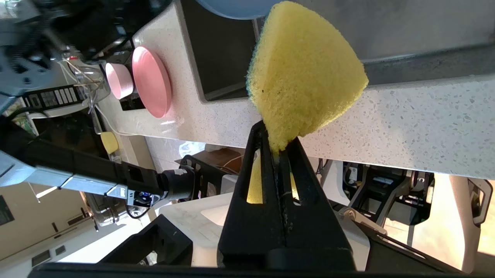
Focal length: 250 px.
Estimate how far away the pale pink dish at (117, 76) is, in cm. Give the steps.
Real span: about 11.1 cm
Edges: (113, 63), (125, 96)
Apparent span = sqrt((125 - 113)^2 + (96 - 63)^2) = 35 px
Distance = focal length * real span / apparent span = 250 * 11.1 / 35 = 79.3 cm
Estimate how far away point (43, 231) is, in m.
3.053
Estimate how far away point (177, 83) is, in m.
0.641
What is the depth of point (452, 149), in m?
0.258
